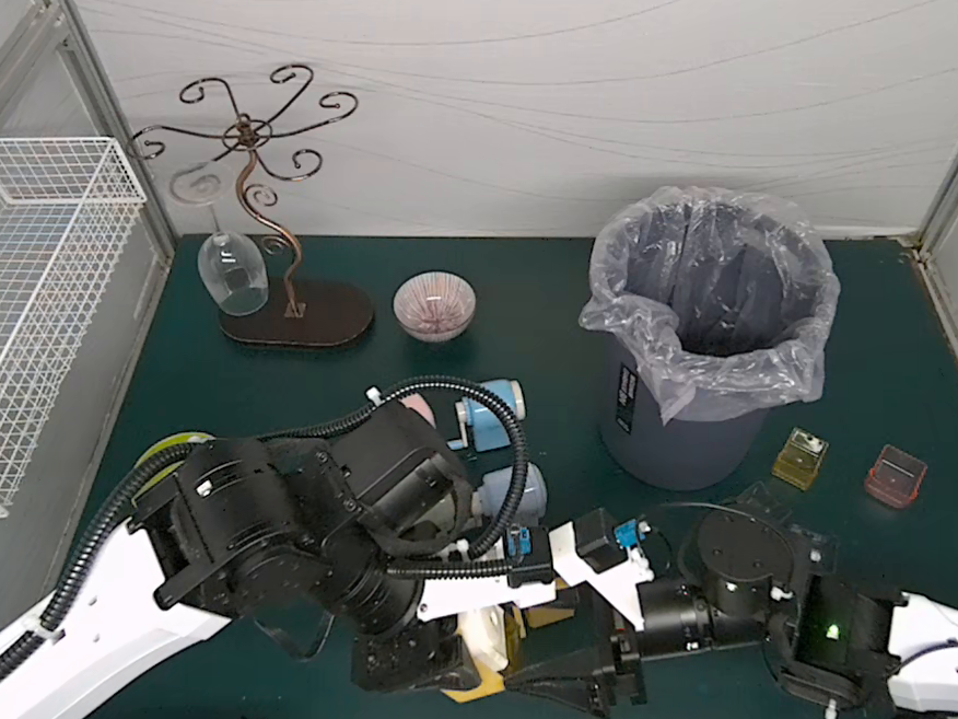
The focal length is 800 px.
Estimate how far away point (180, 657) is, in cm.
42.4
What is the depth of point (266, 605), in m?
0.42
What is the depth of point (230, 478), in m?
0.41
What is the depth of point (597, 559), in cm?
54.7
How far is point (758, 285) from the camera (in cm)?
89.4
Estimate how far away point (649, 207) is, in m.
0.87
